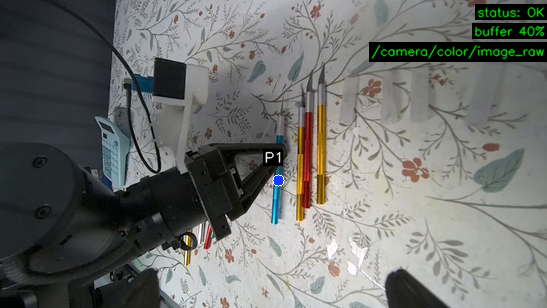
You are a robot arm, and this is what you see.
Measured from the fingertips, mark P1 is 17.1 centimetres away.
